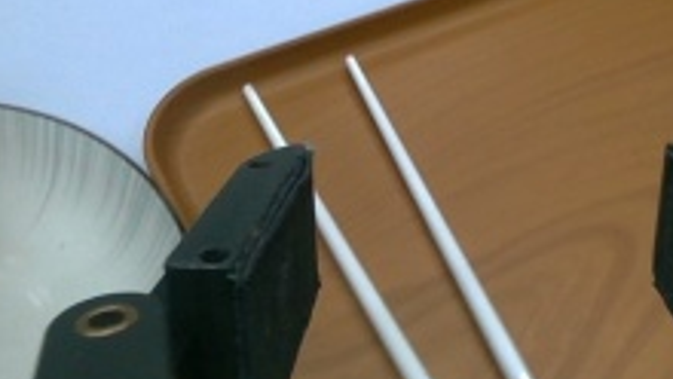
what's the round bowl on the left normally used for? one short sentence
It's normally used for holding or serving food.
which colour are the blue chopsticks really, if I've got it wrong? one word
White
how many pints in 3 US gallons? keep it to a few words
24 US pints
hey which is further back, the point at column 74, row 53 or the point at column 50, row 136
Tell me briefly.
The point at column 74, row 53, I'd say.
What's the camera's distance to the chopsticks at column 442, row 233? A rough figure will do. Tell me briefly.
That's 203 millimeters.
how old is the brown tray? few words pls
Can't tell from the photo
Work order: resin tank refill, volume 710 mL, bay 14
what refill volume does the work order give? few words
710 mL
